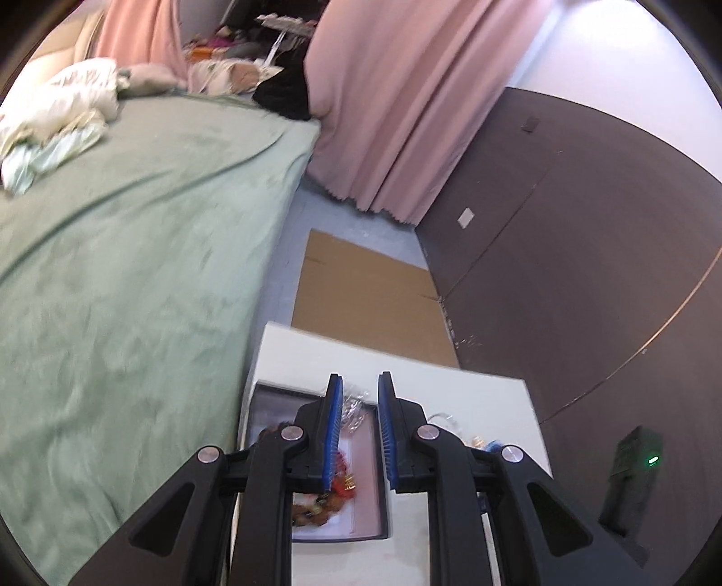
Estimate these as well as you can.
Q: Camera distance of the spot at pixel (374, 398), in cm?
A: I'd say 29.7 centimeters.
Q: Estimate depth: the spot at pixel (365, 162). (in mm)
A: I'd say 1382 millimeters.
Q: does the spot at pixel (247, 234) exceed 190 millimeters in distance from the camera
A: yes
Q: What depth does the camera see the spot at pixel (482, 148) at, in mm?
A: The depth is 1230 millimeters.
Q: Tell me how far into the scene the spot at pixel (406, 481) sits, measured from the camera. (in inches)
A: Roughly 2.6 inches from the viewpoint.
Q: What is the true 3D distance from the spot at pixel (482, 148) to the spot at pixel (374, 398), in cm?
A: Straight line: 150.3 centimeters.
